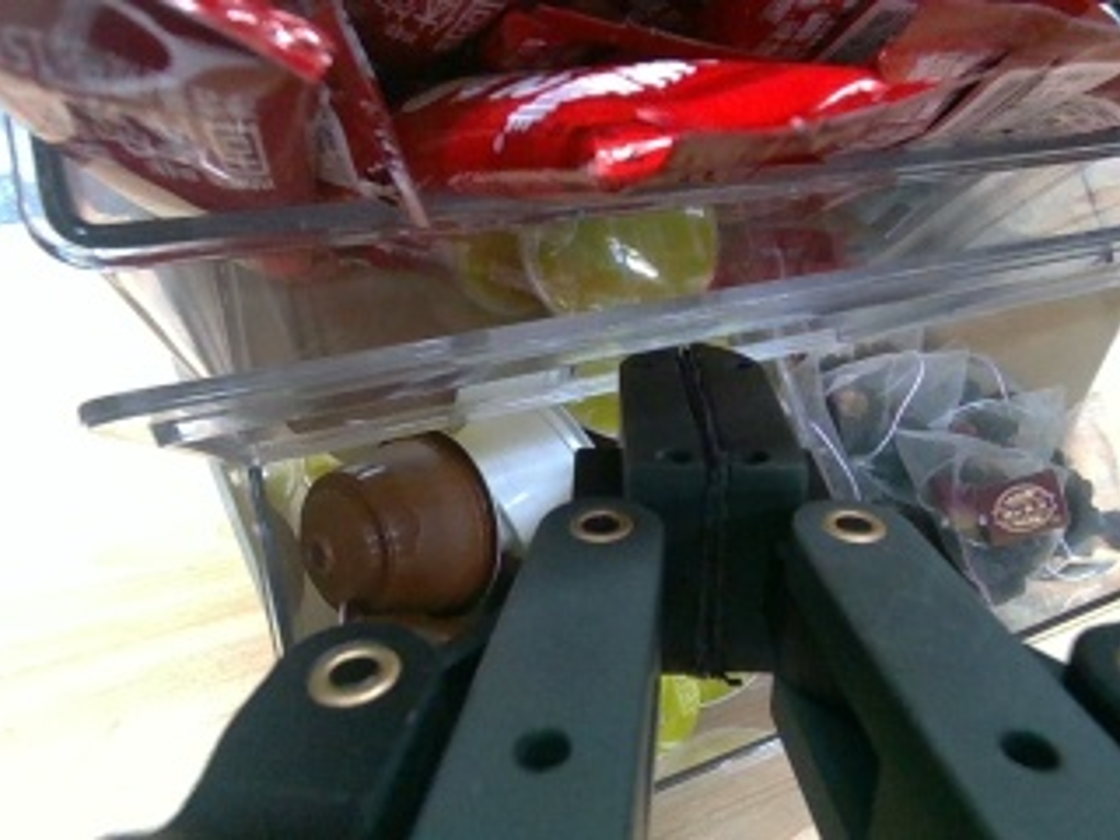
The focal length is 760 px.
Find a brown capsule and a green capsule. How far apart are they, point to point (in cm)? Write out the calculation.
Brown capsule: pixel (400, 526), depth ≈ 17.8 cm
Green capsule: pixel (617, 253), depth ≈ 17.8 cm
Offset in the image plane ≈ 8.2 cm
Depth offset = 17.8 − 17.8 = 0.0 cm
Total distance = √(offset in the image plane² + depth offset²) = √(8.2² + 0.0²) = 8.2 cm
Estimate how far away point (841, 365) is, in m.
0.230
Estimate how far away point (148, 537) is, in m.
0.259
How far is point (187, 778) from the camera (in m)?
0.213
